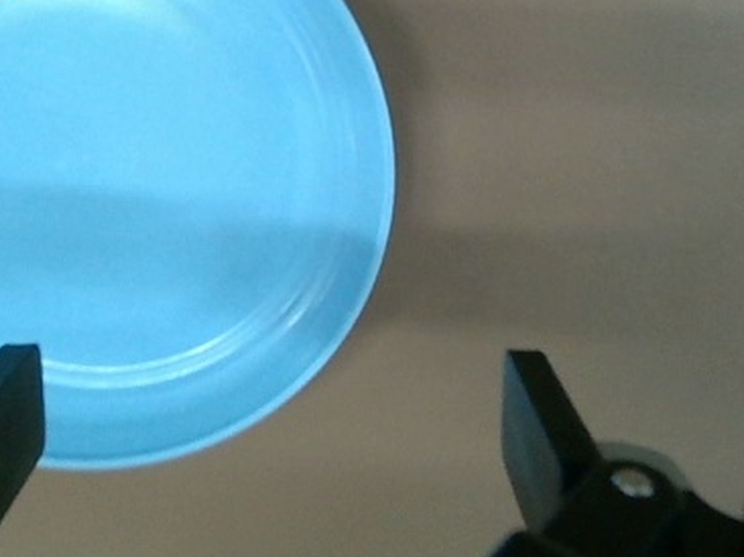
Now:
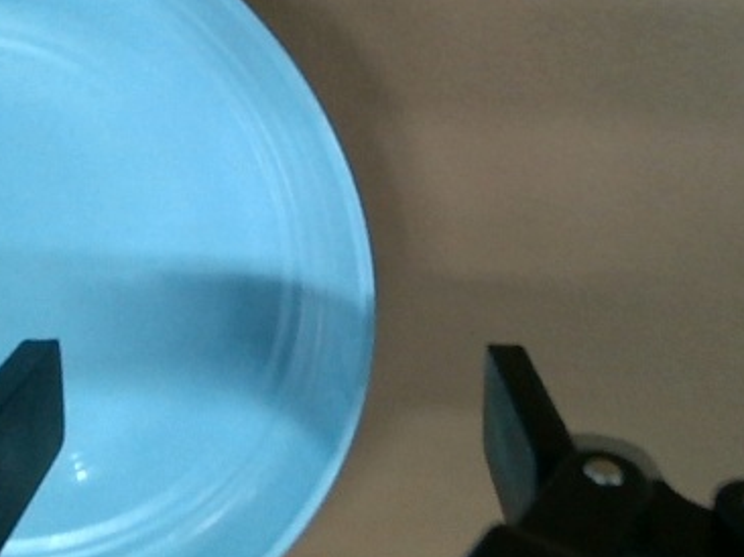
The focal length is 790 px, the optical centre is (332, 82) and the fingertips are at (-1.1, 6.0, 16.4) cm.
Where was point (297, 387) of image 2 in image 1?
[314, 295]
